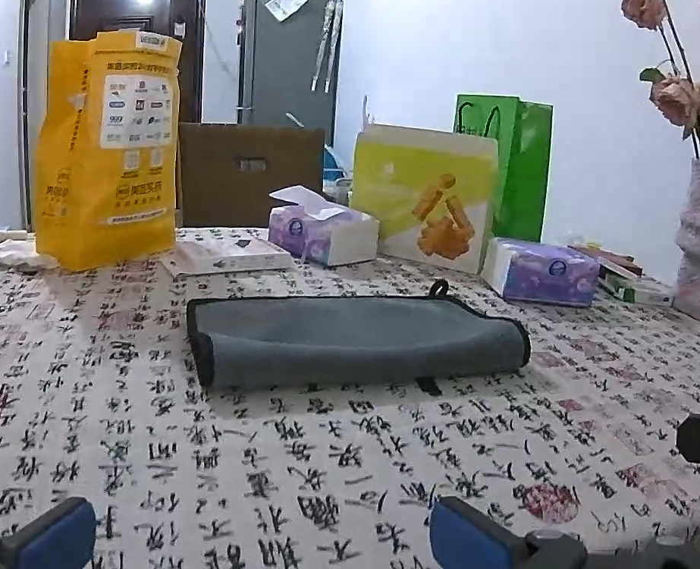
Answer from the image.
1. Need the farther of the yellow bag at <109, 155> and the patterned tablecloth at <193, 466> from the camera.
The yellow bag
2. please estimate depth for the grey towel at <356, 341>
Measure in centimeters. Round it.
Approximately 48 cm
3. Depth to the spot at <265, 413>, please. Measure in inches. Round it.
Approximately 15 in
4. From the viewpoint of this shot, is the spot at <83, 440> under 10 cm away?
No
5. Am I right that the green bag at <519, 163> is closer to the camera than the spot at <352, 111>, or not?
Yes
